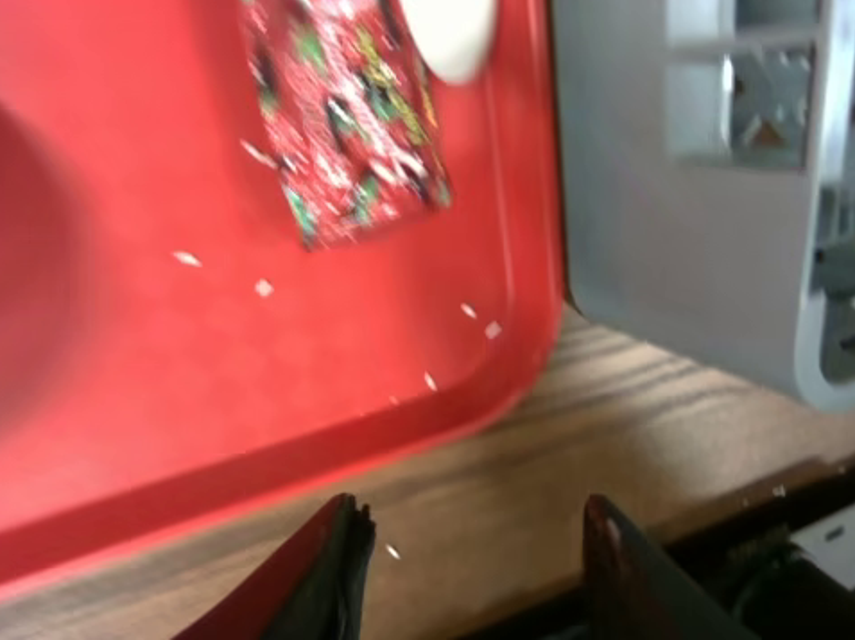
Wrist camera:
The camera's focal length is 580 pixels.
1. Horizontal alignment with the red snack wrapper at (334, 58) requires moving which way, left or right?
Left
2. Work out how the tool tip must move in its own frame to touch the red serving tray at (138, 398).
Left by 4.1 inches / down by 1.2 inches / forward by 3.1 inches
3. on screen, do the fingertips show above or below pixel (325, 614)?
Above
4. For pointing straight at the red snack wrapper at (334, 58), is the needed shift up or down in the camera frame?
Up
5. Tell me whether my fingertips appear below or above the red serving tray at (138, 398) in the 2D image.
Below
